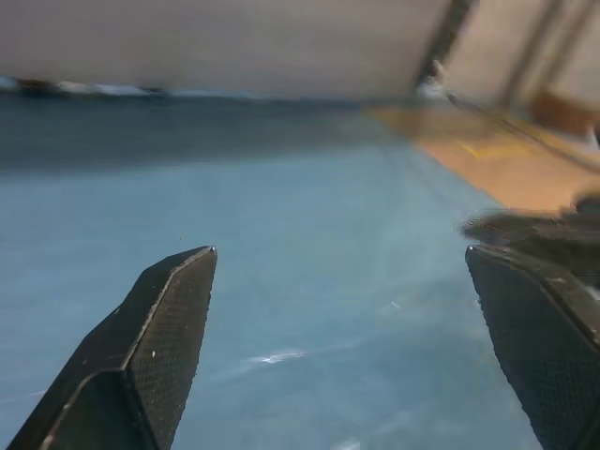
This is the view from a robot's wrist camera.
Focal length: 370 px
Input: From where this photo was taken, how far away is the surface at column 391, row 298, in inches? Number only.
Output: 10.1
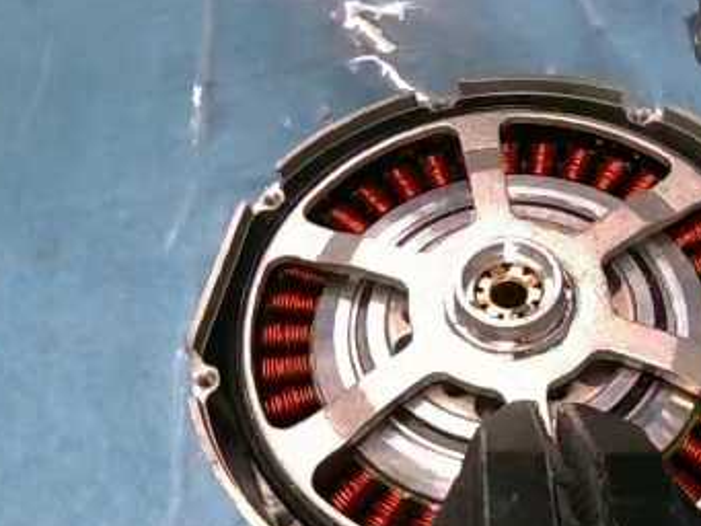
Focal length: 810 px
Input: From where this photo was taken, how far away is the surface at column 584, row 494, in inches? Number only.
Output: 2.9
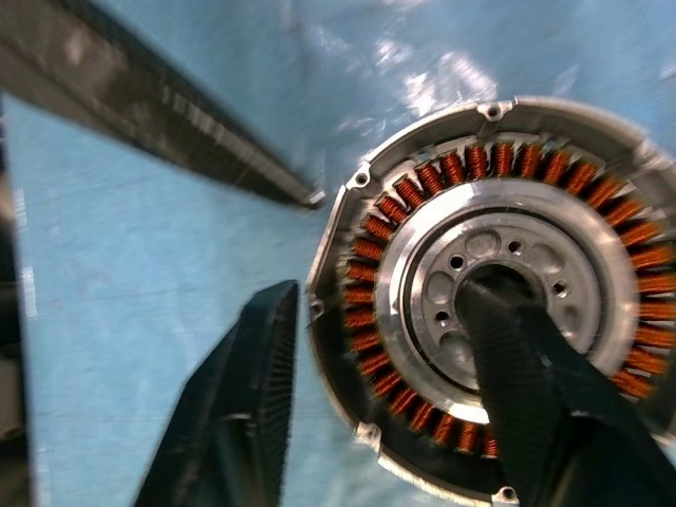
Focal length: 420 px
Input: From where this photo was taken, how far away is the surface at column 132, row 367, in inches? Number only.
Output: 6.0
